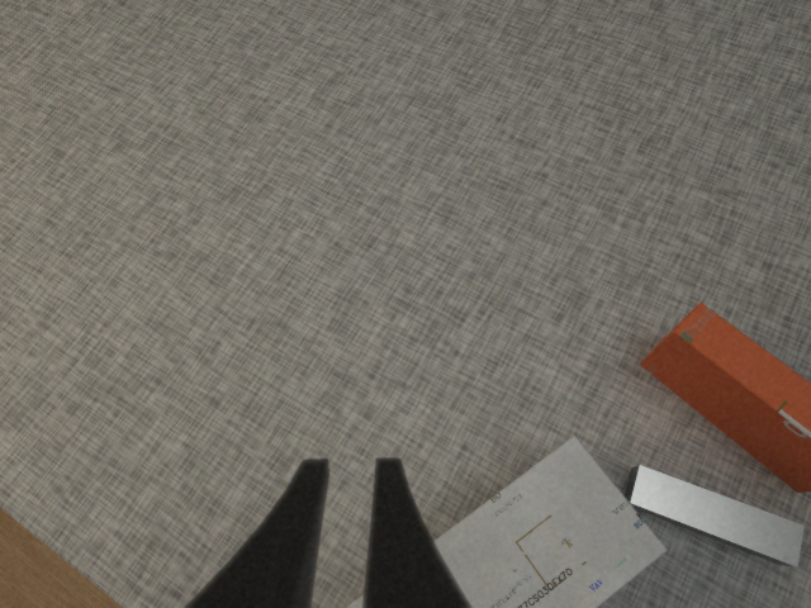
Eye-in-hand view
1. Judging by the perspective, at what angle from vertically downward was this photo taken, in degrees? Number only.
22
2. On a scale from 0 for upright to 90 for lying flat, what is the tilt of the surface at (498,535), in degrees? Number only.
90
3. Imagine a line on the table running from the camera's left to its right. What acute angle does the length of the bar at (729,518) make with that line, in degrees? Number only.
22
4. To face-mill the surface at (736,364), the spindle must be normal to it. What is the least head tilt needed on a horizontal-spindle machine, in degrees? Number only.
90
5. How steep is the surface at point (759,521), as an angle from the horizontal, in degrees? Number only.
0
